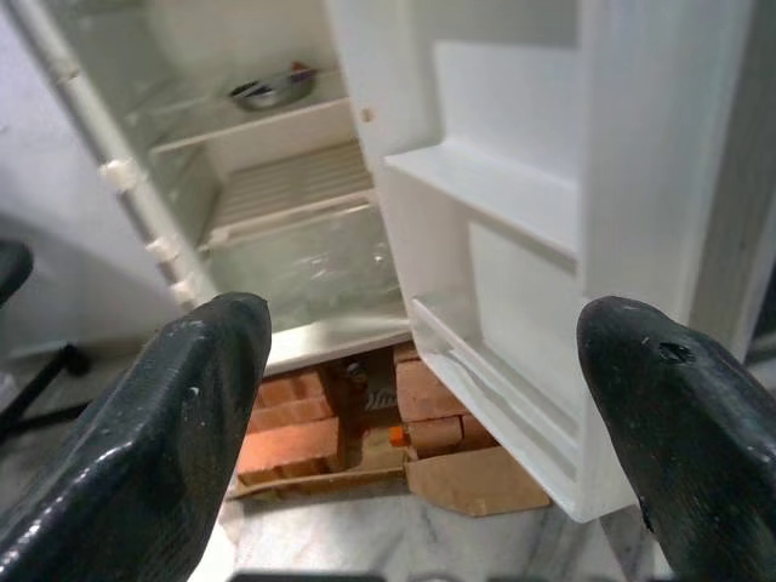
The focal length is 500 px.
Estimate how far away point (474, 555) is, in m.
0.795
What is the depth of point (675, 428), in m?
0.069
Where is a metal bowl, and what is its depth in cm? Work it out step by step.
Pixel: (286, 87)
Edge pixels: (234, 101), (314, 81)
Apparent size = sqrt((314 - 234)**2 + (101 - 81)**2) = 82 px
Real size ~ 13.3 cm
Depth = focal length * real size / apparent size = 500 * 13.3 / 82 = 81.1 cm
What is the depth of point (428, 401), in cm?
87.4
